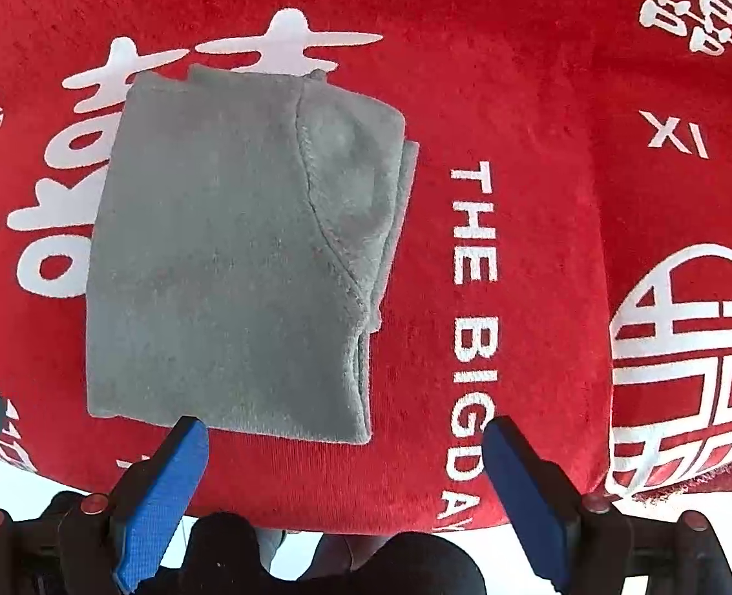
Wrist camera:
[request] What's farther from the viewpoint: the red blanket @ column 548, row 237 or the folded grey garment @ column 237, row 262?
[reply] The red blanket
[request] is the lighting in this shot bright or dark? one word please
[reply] bright
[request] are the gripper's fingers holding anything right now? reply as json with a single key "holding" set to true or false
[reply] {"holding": false}
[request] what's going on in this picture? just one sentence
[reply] a folded grey garment lies on a red fabric with white lettering and designs, with two blue-padded gripper fingers open at the bottom of the view.
